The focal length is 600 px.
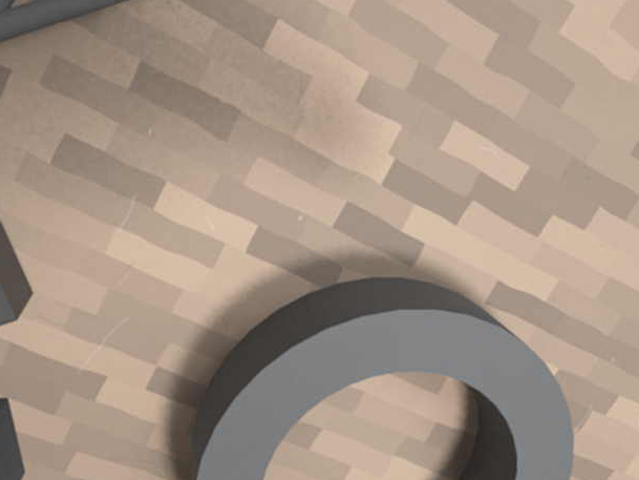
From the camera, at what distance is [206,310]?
0.553 feet

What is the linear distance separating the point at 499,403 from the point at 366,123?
8.6cm

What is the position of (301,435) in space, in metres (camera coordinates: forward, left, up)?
(0.188, 0.006, -0.061)

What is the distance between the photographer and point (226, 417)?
15.3 cm

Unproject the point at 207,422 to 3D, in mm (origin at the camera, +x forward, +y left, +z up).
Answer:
(162, 31, -50)

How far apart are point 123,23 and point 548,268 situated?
141mm

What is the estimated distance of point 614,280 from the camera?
197mm

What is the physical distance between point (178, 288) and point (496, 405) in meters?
0.094

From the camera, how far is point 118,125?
0.149 m

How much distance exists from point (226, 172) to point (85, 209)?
0.124 ft

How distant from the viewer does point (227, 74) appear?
5.97 inches

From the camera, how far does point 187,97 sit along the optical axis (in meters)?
0.151

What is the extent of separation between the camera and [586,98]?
17.6 cm

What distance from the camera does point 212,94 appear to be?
0.152m

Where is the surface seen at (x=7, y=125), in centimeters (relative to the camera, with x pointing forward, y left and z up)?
(14.3, 7.7, 2.8)

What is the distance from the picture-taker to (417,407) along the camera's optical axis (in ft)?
0.638
